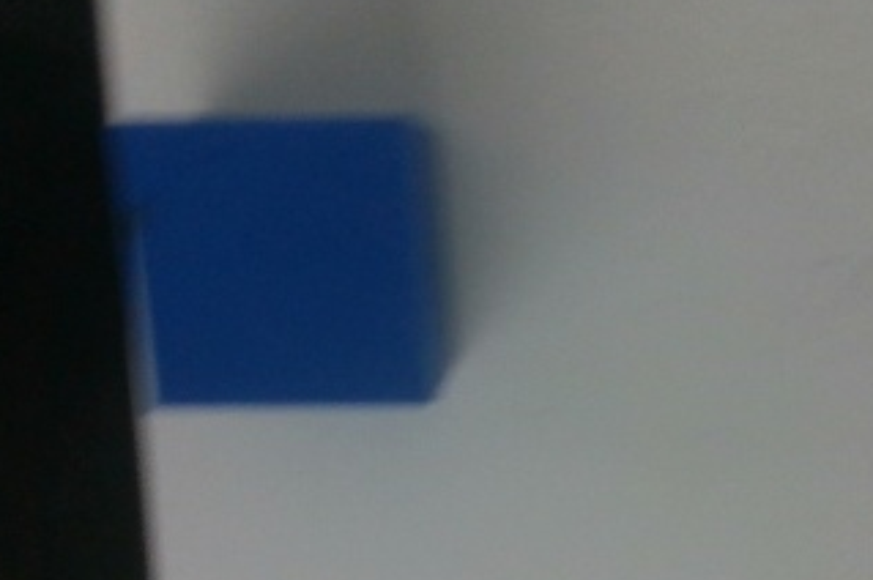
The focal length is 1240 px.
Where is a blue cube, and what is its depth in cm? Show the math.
Pixel: (283, 258)
Opposite edges: (279, 119), (285, 406)
Span in the image = √((285 − 279)² + (406 − 119)²) = 287 px
Real span ≈ 4.7 cm
Depth = focal length × real span ÷ span in the image = 1240 × 4.7 ÷ 287 = 20.3 cm
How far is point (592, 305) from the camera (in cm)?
26.7
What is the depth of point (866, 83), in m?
0.26
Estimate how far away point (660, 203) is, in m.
0.26
